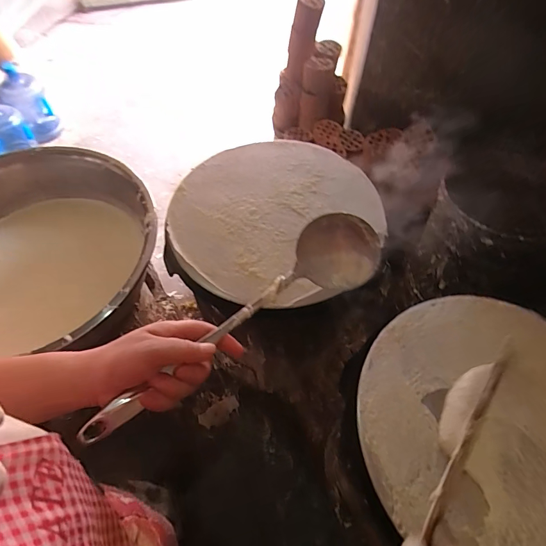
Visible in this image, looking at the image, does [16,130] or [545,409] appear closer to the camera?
[545,409]

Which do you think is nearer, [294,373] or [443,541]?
[443,541]

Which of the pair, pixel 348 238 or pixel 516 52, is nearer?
pixel 348 238

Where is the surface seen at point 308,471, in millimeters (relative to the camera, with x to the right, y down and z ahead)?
(121, 675, 1273)

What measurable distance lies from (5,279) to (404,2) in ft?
4.536

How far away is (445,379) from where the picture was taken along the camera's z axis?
51.2 centimetres

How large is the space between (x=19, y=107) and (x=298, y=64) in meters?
1.671

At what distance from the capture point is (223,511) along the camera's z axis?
1.217m

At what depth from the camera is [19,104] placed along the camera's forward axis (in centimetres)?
206.8

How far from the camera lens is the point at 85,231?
3.297 feet

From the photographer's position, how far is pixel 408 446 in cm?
47.0

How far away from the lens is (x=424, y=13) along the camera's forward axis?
1.206 m

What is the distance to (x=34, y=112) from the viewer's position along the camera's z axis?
2.115 metres

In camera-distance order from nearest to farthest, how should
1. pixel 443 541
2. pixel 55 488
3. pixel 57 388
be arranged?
pixel 55 488
pixel 57 388
pixel 443 541

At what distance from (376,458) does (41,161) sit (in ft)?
3.305

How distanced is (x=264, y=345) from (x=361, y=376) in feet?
0.926

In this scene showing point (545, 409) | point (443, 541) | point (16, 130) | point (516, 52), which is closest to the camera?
point (443, 541)

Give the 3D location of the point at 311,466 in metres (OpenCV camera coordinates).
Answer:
(0.130, 0.658, 1.278)

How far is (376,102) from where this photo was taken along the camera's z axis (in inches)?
57.99

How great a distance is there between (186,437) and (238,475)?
21.9cm

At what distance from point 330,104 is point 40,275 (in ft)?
4.002

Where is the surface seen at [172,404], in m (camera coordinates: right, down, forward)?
(-0.094, 0.122, 0.348)

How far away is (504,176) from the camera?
98.1cm
